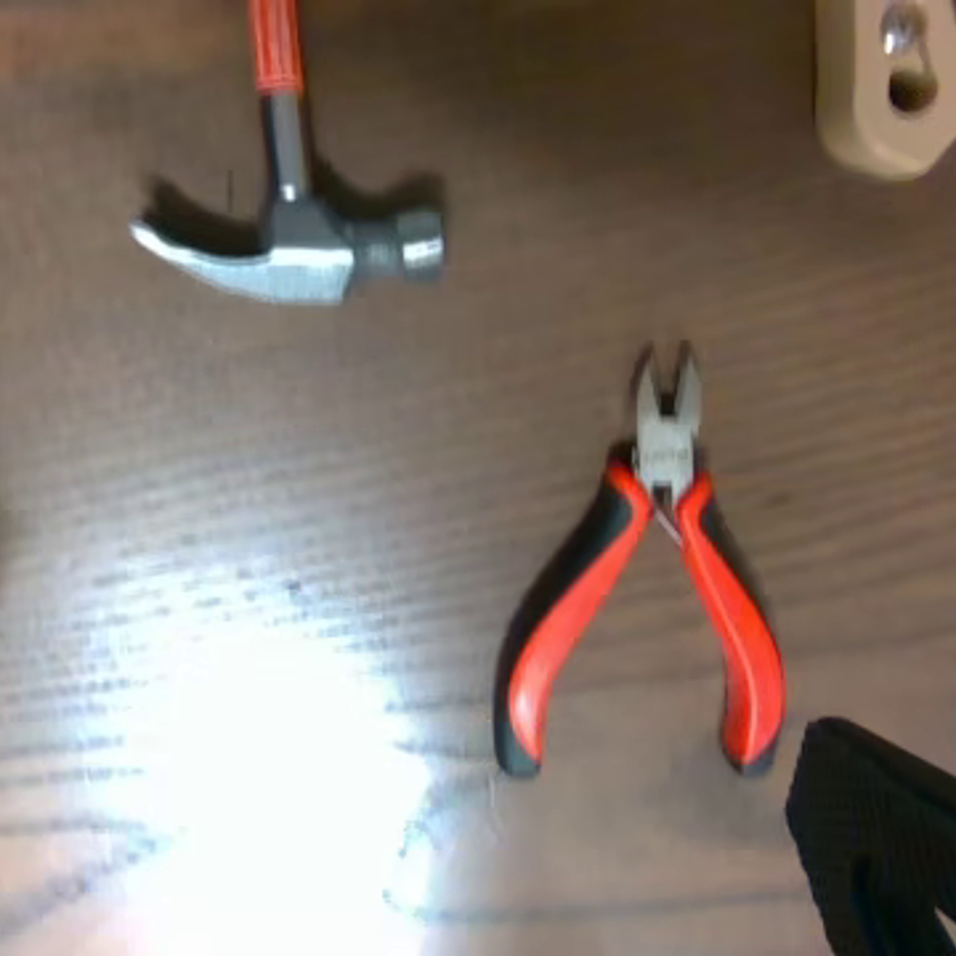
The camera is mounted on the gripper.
Q: Which way in the onboard image, up or down, gets the tool pointing at the hammer seen at (x=325, y=250)?
A: Move up in the image.
Q: How far do I shift left or right to line up with the hammer seen at (x=325, y=250), in inches?
A: Estimate: 0.4 inches to the left.
Q: Please report the distance between the lens and the hammer seen at (x=325, y=250). (in inches)
A: Maybe 7.2 inches.
